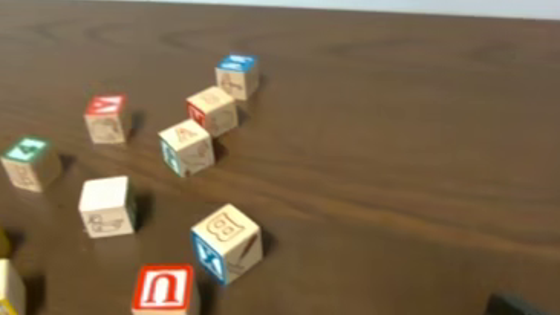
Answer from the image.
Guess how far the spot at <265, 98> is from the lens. About 45.5 cm
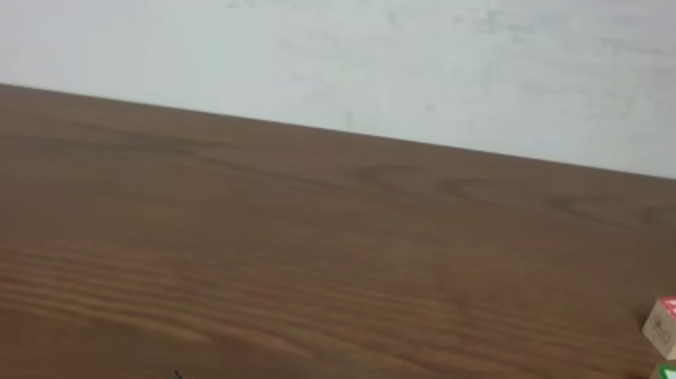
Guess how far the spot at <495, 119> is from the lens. About 58.4 cm
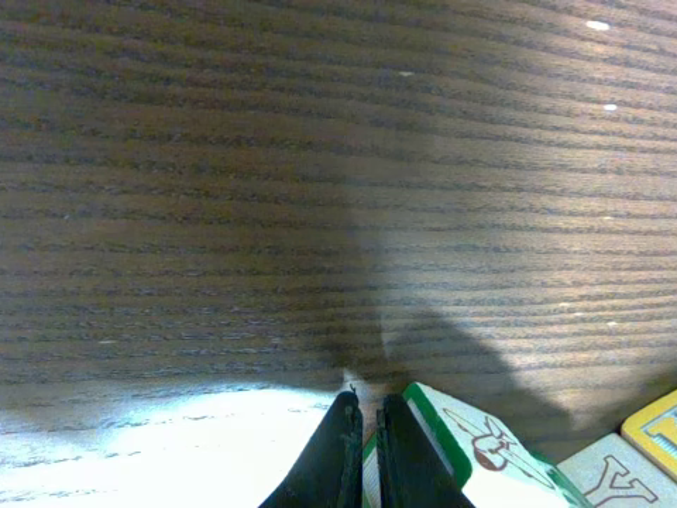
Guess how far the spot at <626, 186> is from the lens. About 10.9 cm
